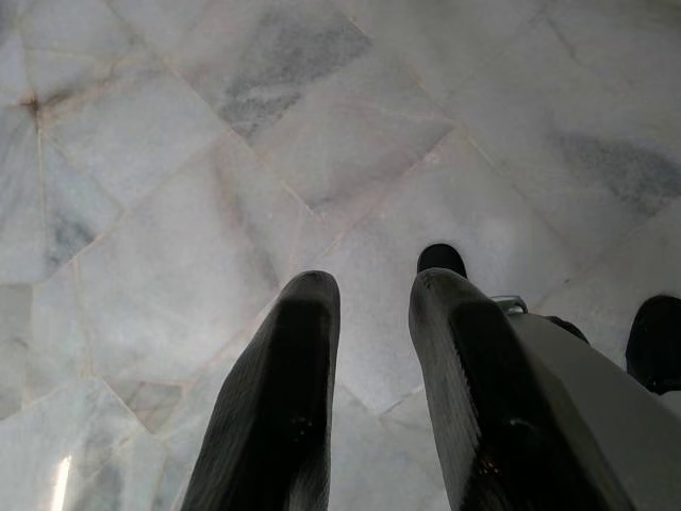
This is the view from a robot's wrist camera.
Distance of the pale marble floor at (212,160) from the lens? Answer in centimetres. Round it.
Approx. 69 cm
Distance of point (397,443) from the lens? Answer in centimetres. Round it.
Approx. 64 cm
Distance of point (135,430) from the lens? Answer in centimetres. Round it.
Approx. 72 cm
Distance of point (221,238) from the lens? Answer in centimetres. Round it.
Approx. 69 cm
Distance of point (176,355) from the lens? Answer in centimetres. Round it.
Approx. 70 cm
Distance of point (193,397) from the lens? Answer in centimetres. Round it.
Approx. 70 cm
